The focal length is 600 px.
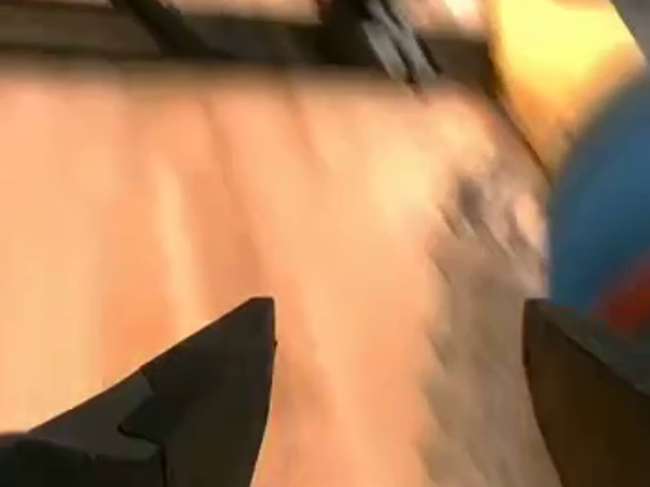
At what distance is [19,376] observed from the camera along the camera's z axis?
0.330 m

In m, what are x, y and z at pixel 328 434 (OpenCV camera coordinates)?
(0.002, 0.113, 0.363)

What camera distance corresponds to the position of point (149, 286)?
0.380 meters

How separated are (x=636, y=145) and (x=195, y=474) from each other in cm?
31.4

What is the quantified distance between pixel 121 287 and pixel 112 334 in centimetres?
3.1

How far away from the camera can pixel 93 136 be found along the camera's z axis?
1.408 ft

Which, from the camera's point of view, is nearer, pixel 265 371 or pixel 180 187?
pixel 265 371

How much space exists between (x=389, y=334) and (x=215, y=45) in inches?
11.15

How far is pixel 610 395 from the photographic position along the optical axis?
0.076m

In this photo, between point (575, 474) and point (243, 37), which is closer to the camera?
point (575, 474)

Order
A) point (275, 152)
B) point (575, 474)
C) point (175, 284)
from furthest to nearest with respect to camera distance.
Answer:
1. point (275, 152)
2. point (175, 284)
3. point (575, 474)

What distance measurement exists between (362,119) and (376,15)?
8.8cm

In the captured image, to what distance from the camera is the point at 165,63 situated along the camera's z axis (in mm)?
482

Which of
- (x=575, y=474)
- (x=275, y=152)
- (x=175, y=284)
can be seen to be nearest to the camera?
(x=575, y=474)

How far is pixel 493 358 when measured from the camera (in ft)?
1.384

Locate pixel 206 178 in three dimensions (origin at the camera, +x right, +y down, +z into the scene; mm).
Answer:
(-87, -48, 438)

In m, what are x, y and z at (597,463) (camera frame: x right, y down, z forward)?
(0.036, 0.029, 0.079)

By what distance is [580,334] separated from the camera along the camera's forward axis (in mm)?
87

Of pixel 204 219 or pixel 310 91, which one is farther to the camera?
pixel 310 91

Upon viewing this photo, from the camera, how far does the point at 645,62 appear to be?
0.331m

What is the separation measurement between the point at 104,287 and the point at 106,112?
0.147m

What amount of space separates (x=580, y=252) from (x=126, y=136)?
320 millimetres

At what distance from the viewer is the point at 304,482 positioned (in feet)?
1.127
